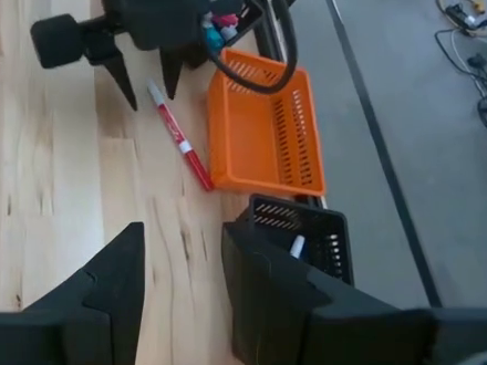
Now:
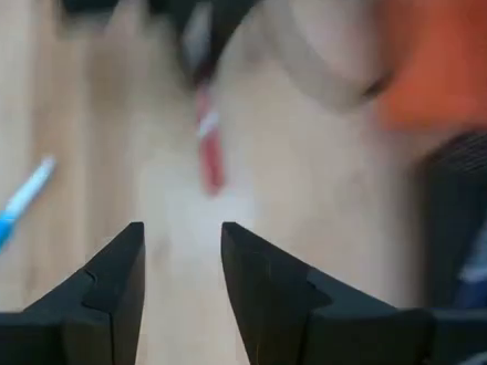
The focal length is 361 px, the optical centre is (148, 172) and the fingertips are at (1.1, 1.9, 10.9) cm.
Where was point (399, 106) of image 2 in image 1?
[216, 168]
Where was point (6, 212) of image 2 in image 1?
out of view
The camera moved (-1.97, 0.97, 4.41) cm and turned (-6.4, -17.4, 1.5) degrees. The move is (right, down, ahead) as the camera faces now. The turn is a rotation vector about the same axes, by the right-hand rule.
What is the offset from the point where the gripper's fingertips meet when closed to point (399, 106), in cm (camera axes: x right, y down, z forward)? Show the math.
Same point in image 1: (216, 168)
Lens distortion: small
Without the rotation = (216, 168) rotated by (6.4, 17.4, -1.5) degrees = (341, 121)
Parallax in x = 341 − 399 = -58 px
Pixels from centre = 341 − 148 = 193 px
Depth = (focal length × move right − pixels from centre × move ahead) / parallax = (361 × (-1.97) − 193 × 4.41) / (-58) = (-711.17 − 851.13) / (-58) = -1562.3 / (-58) = 26.9 cm
Right of the camera ≈ 18.9 cm
Down from the camera ≈ -5.0 cm
From the fingertips = (right, down, depth) − fingertips = (18.9, -5.0, 26.9) − (1.1, 1.9, 10.9) = (17.8, -6.9, 16.0) cm
Would closing now pinch that exact spot? no
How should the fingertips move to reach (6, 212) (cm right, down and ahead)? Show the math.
Same point in image 1: out of view, so can't triangulate
Depth by eye ≈ 26.9 cm
Right of the camera = (x − centre x) × depth / focal length = (6 − 148) × 26.9 / 361 = -10.6 cm
Down from the camera = (y − centre y) × depth / focal length = (212 − 172) × 26.9 / 361 = 3.0 cm
From the fingertips = (right, down, depth) − fingertips = (-10.6, 3.0, 26.9) − (1.1, 1.9, 10.9) = (-11.7, 1.1, 16.0) cm
Would closing now pinch that exact spot? no
